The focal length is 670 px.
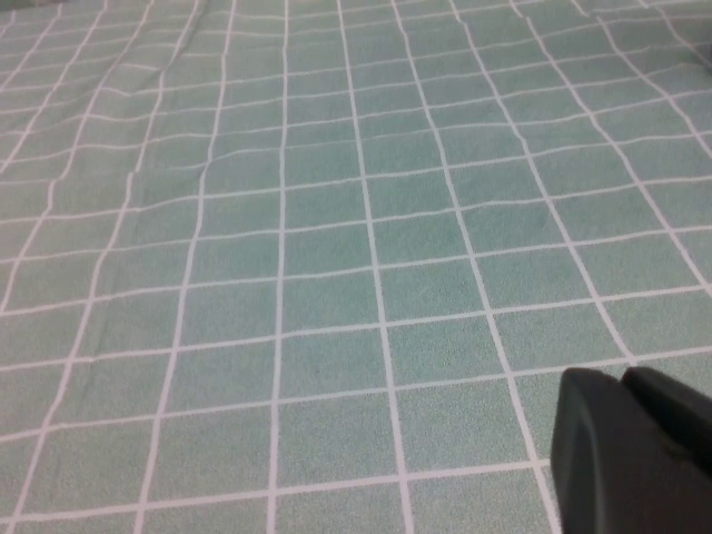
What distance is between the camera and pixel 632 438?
85 mm

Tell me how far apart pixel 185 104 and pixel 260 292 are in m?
0.225

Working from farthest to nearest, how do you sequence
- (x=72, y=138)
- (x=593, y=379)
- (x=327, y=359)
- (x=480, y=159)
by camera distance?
1. (x=72, y=138)
2. (x=480, y=159)
3. (x=327, y=359)
4. (x=593, y=379)

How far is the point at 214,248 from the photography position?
0.364 metres

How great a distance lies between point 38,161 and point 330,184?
20.8 centimetres

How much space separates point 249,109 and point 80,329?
21.8 centimetres

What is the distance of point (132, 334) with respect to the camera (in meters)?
0.322

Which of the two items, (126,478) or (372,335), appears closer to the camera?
(126,478)

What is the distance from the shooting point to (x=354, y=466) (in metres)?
0.255

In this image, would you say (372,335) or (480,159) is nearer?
(372,335)

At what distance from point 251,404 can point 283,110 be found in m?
0.255

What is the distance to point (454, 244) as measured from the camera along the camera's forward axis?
0.344m

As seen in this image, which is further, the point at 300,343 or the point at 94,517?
the point at 300,343

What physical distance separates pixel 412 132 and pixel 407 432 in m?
0.226

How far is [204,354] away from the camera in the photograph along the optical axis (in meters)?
0.307

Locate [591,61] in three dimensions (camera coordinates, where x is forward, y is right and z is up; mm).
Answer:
(470, 166, 149)

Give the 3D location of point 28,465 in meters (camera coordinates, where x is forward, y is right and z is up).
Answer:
(0.272, -0.130, -0.076)

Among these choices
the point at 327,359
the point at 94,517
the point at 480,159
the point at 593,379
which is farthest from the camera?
the point at 480,159

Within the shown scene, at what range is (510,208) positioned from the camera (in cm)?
35.9

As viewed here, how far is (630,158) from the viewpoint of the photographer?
0.378m

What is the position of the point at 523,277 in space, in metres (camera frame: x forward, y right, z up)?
(0.319, 0.081, -0.001)

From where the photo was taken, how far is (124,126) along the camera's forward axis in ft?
1.571

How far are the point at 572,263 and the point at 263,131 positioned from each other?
0.230 m
